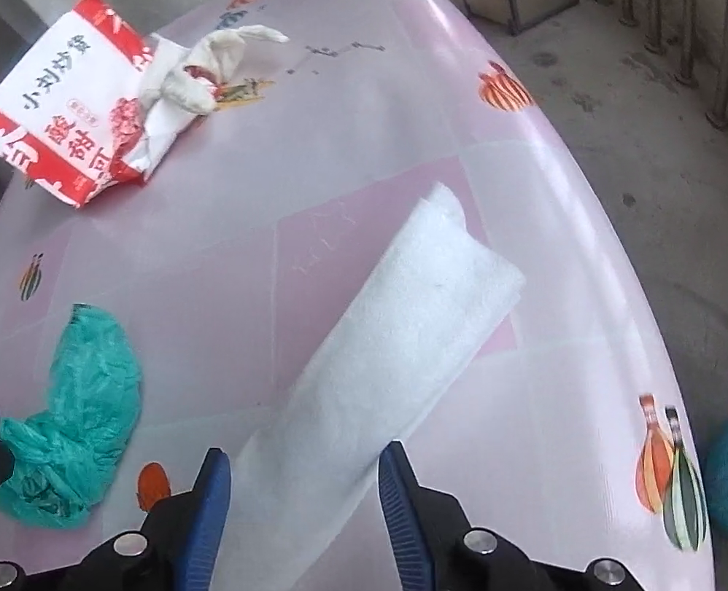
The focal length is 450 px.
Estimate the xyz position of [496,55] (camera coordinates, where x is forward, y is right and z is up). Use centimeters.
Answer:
(25.2, 8.9, 15.6)

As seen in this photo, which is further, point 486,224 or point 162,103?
point 162,103

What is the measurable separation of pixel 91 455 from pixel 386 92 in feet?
0.799

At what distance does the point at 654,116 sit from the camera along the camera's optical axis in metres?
0.757

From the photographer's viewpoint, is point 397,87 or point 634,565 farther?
point 397,87

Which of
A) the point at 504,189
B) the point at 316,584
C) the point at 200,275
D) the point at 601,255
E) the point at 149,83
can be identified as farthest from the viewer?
the point at 149,83

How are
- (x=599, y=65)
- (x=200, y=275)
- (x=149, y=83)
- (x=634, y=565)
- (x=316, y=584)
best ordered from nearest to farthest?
1. (x=634, y=565)
2. (x=316, y=584)
3. (x=200, y=275)
4. (x=149, y=83)
5. (x=599, y=65)

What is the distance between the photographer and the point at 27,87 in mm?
256

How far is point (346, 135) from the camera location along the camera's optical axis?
23.3 cm

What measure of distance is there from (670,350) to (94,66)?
0.778 metres

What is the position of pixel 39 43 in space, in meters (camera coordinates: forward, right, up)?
(0.254, -0.253, 0.223)

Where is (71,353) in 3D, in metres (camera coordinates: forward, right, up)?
(0.163, -0.126, -0.023)

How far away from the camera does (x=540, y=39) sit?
98.4 cm

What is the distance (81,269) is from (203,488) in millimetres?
255

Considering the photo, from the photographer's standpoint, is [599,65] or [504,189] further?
[599,65]

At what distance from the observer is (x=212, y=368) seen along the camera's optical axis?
7.41 inches

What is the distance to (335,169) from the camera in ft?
0.731

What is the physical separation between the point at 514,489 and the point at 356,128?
7.56 inches

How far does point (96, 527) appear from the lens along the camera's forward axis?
0.166 metres

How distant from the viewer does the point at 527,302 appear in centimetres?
15.5

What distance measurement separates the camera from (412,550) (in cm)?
8.0

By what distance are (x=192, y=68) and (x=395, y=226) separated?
216mm

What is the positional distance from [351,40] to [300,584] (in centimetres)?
32.9
